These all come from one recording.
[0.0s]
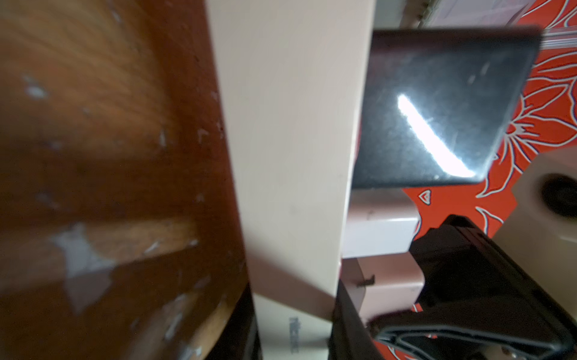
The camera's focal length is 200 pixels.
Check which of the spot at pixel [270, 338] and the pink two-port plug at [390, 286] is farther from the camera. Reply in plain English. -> The pink two-port plug at [390, 286], it's more distant.
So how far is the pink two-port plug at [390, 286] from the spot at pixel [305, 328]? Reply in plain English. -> It's about 5.6 cm.
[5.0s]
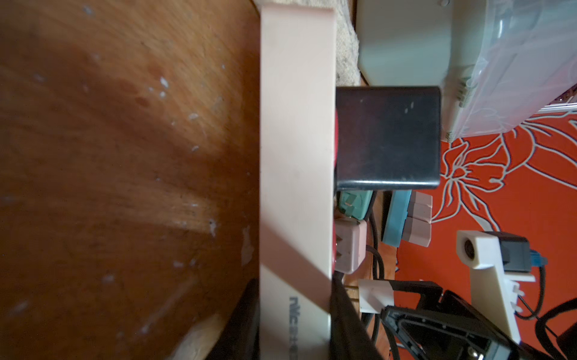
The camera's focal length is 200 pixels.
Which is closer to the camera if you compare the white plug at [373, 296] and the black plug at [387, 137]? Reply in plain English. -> The black plug, it seems.
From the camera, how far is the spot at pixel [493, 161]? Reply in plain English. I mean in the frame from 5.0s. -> Its depth is about 59.2 cm.
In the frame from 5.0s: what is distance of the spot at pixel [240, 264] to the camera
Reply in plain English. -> Estimated at 9.6 cm.
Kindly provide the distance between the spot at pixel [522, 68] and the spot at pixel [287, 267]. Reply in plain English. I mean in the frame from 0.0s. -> Approximately 8.0 cm.
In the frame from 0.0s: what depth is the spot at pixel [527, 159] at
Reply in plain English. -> Approximately 56.1 cm.
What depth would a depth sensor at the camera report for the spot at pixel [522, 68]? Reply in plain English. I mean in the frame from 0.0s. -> I'd say 5.1 cm.
